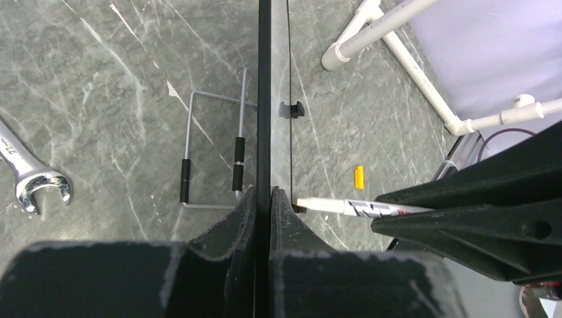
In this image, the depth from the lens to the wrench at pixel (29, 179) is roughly 275 mm.
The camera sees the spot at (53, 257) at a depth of 35 mm.
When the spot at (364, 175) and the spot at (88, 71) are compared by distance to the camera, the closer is the spot at (88, 71).
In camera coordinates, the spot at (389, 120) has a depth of 590 mm.
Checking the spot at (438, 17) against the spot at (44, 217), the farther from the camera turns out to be the spot at (438, 17).
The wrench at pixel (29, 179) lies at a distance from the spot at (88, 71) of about 132 mm.
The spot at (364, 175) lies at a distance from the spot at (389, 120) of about 147 mm.
